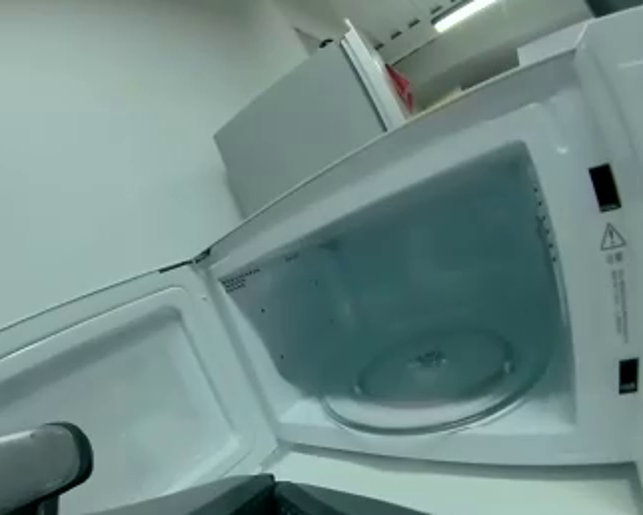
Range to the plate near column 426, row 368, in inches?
around 12.7 inches
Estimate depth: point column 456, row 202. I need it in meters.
around 0.385 meters
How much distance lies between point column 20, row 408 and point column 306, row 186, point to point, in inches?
around 10.9 inches
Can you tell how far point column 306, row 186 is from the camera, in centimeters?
around 21.8 centimeters
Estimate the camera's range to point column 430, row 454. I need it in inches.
around 8.1 inches
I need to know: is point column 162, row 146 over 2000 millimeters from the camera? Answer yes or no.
no
